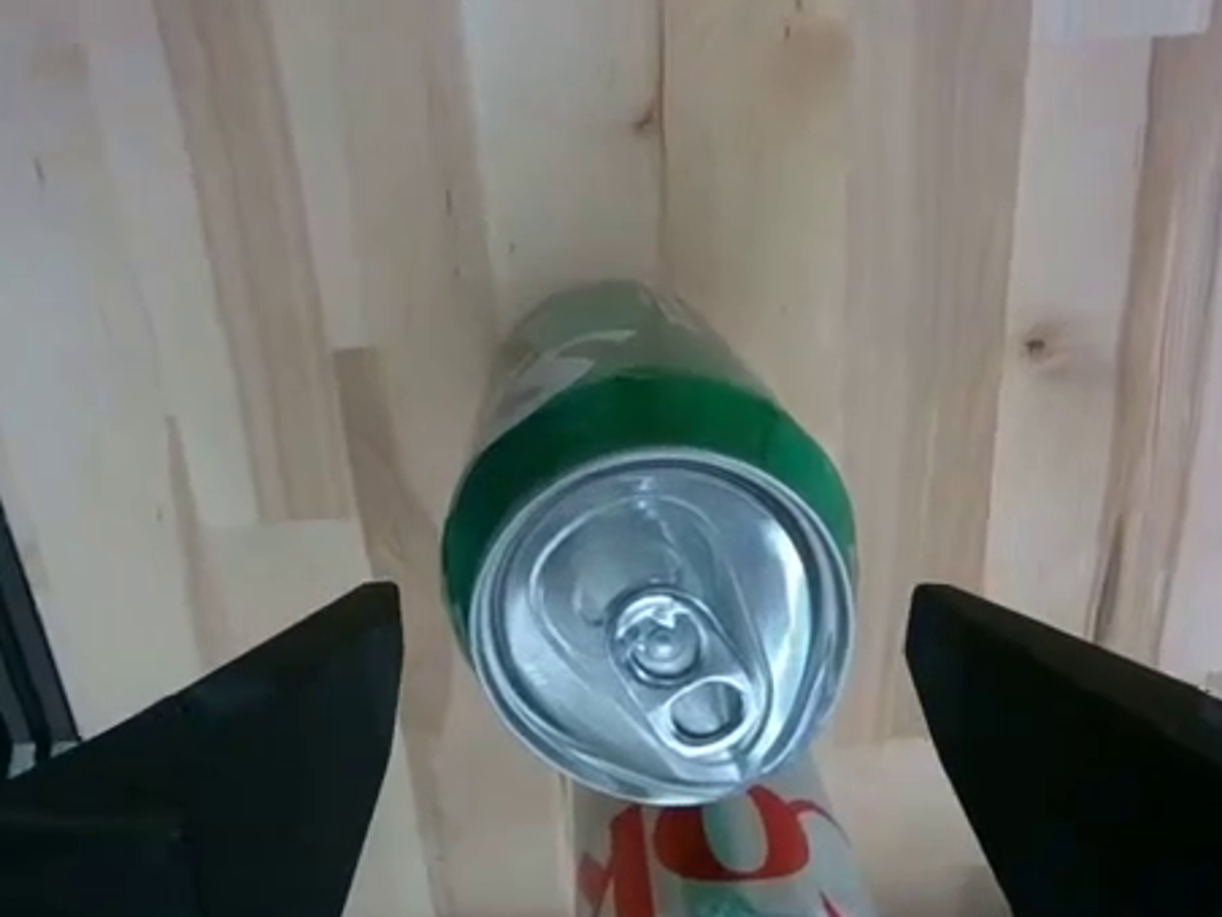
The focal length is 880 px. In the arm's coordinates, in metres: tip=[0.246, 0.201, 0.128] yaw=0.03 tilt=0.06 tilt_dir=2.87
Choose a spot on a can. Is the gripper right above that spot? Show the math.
Can: pixel (650, 512)
Going straight down, the gripper lands at: (677, 597)
Error right in the image ≈ -0.005 m
Error up in the image ≈ 0.011 m
Image right, in the arm's axes = (cos(yaw), sin(yaw)) = (cos(0.03), sin(0.03)) = (1.000, 0.030)
Image up, in the arm's axes = (-sin(yaw), cos(yaw)) = (-0.030, 1.000)
Move = error right × image right + error up × image up = -0.005 × (1.000, 0.030) + 0.011 × (-0.030, 1.000) = (-0.005, 0.011) m
Goal = tip + move = (0.246, 0.201) + (-0.005, 0.011) = (0.241, 0.212) m
Length of the move = √((-0.005)² + 0.011²) = 0.012 m
Lined up (within 0.02 m)? 0.012 < 0.02, so yes
